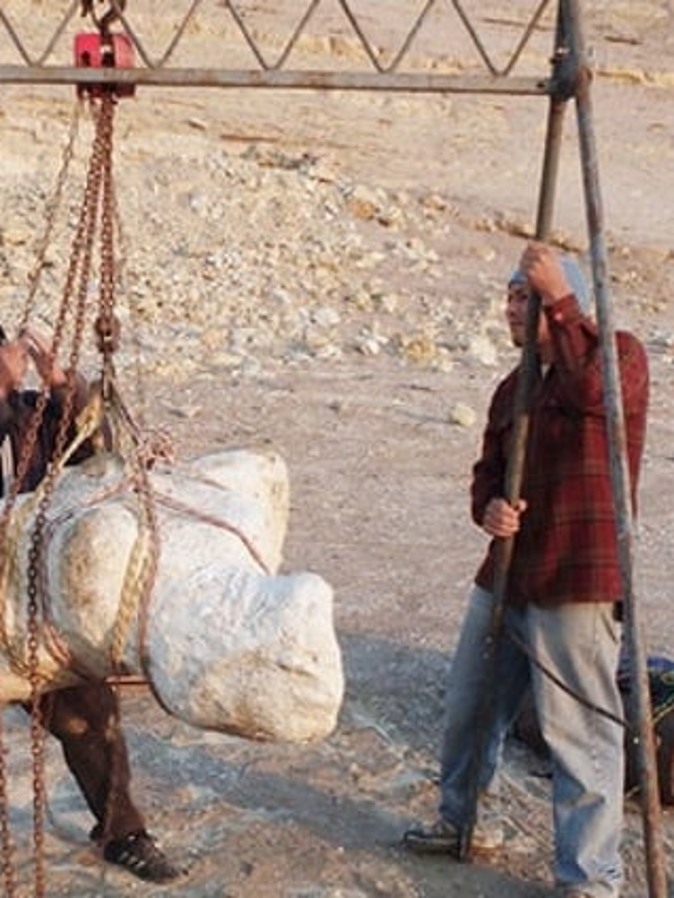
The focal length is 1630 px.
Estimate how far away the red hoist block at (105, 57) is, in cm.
379.5
